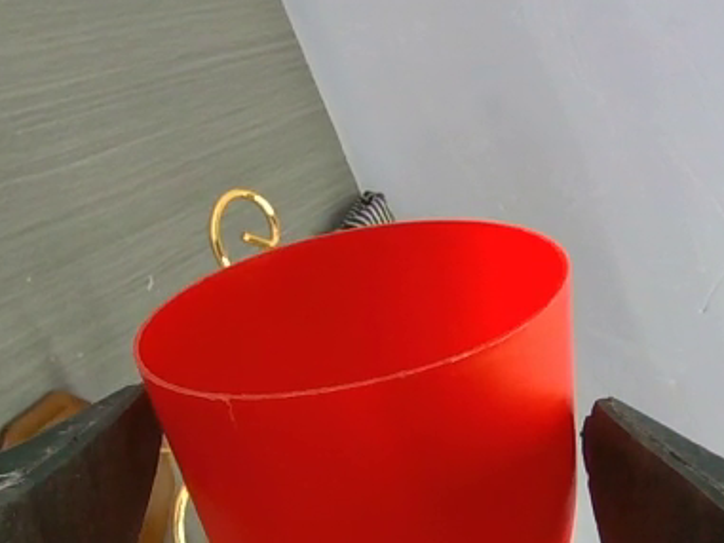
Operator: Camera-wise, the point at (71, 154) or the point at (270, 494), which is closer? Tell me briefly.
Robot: The point at (270, 494), it seems.
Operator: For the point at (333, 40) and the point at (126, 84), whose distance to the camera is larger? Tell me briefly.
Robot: It's the point at (333, 40).
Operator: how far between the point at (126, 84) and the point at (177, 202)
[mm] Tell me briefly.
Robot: Best guess: 105 millimeters.
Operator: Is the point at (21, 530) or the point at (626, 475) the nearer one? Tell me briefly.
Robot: the point at (21, 530)
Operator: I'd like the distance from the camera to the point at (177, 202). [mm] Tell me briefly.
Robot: 648 millimeters from the camera.
